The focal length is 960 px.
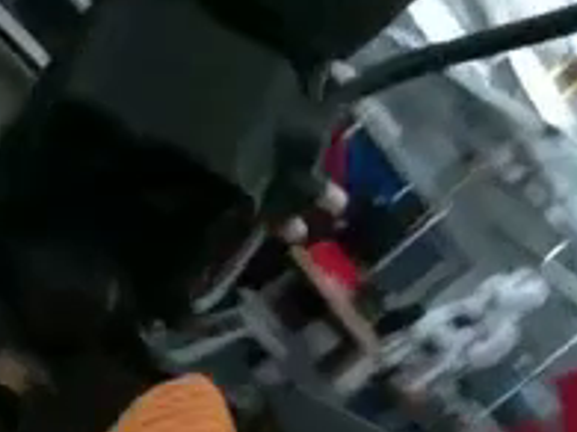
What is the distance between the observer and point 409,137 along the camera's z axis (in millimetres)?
5291

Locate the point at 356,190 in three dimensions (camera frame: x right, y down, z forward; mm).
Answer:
(322, -122, 4962)

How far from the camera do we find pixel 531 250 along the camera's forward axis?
4.88 metres

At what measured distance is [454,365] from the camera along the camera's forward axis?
11.512 feet

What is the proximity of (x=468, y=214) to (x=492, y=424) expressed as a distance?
1902mm

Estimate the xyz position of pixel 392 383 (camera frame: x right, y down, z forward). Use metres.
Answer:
(0.360, 0.608, 3.533)

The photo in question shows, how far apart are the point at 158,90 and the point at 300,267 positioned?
3.95m

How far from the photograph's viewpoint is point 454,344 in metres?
3.52

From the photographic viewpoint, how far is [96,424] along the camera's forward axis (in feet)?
0.62

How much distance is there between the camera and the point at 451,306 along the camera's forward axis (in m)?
3.53

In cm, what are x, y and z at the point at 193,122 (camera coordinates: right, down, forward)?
(-1.9, -1.8, 18.5)

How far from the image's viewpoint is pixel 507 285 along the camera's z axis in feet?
11.48

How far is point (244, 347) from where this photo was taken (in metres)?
3.71

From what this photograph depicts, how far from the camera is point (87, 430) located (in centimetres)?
18.8

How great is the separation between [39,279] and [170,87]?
48 mm
